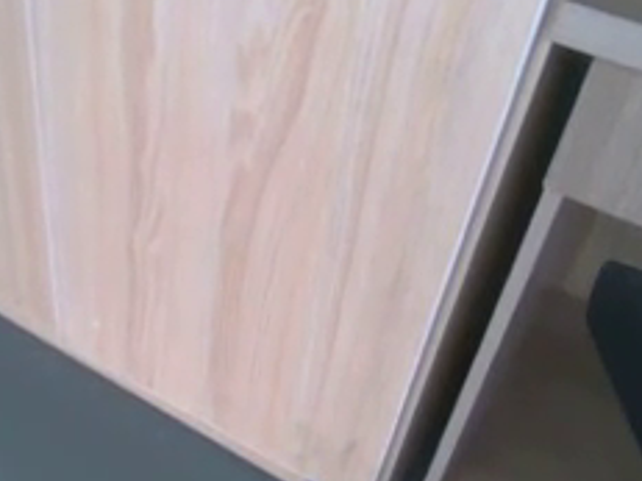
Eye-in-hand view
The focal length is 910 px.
The distance from the camera to the spot at column 109, row 98 comes out to 788 mm.
The vector from the spot at column 293, row 293 to the spot at column 596, row 479 has a length of 407 mm.
The estimated depth of the spot at column 293, row 293 from the camera is 828 mm.
